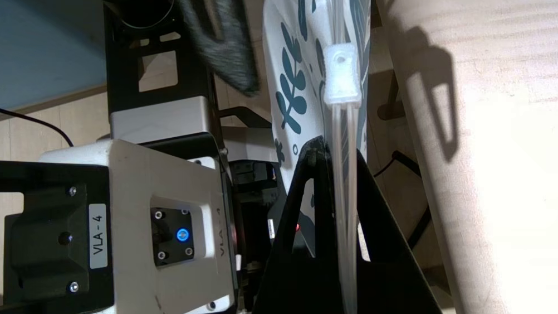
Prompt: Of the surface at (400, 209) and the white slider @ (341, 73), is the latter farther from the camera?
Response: No.

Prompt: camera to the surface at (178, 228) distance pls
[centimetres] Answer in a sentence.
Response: In camera coordinates, the surface at (178, 228) has a depth of 50.3 cm.

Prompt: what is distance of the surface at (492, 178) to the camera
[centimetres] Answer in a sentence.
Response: The depth of the surface at (492, 178) is 24.0 cm.

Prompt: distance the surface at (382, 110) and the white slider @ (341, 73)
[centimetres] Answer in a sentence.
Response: distance from the surface at (382, 110) to the white slider @ (341, 73) is roughly 103.5 cm

